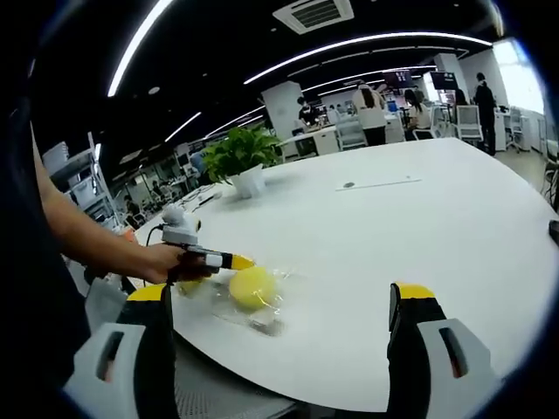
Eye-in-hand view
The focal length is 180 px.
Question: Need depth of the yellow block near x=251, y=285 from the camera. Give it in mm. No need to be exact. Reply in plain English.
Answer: Around 277 mm.

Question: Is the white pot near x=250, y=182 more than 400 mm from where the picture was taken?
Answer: yep

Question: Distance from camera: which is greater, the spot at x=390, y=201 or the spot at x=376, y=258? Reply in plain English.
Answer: I think the spot at x=390, y=201.

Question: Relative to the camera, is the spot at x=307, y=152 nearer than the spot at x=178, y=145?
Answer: yep

